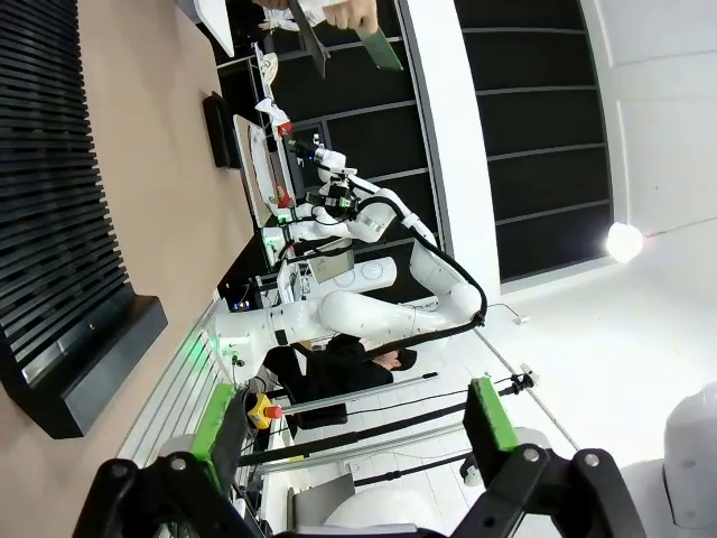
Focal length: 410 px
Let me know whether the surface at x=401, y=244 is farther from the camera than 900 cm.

No

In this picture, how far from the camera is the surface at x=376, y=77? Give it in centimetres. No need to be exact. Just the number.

478

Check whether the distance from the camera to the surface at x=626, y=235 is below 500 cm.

Yes

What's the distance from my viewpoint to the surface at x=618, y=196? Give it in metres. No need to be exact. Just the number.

5.36

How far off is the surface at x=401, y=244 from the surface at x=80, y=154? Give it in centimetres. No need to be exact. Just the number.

528

